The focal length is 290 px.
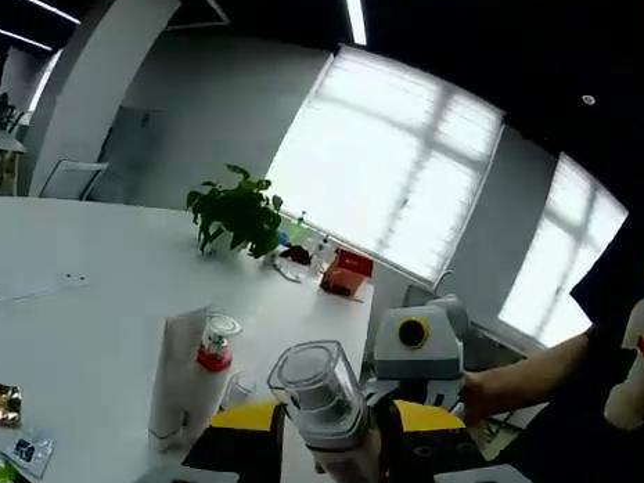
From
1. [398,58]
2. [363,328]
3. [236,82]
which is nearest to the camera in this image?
[363,328]

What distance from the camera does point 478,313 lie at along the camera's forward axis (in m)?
2.289

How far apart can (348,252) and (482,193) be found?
1.703 meters

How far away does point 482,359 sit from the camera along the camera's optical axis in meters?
2.040

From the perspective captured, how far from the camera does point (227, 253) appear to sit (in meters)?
1.073

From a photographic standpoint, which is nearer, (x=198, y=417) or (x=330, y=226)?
(x=198, y=417)

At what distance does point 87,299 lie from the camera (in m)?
0.413

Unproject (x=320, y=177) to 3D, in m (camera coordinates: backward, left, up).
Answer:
(-2.565, 0.014, 0.567)

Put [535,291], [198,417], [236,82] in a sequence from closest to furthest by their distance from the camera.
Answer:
1. [198,417]
2. [535,291]
3. [236,82]

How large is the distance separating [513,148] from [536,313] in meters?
1.593

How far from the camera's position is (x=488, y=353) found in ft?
6.685

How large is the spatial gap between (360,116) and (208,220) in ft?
6.606

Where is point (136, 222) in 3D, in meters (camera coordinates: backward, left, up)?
(-0.998, 0.737, 0.095)

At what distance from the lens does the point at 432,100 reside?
2.405 metres

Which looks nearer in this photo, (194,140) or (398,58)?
(398,58)

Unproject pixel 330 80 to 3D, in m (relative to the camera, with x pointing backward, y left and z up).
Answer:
(-2.556, -0.071, 1.575)

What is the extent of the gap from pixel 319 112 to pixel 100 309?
2.558 metres

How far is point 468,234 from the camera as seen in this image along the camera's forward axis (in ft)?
7.620

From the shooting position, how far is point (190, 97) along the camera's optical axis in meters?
2.689

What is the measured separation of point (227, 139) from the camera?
2639 millimetres

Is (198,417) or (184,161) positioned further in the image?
(184,161)

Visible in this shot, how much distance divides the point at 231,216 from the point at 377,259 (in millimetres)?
1707

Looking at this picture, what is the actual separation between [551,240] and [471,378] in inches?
109.75
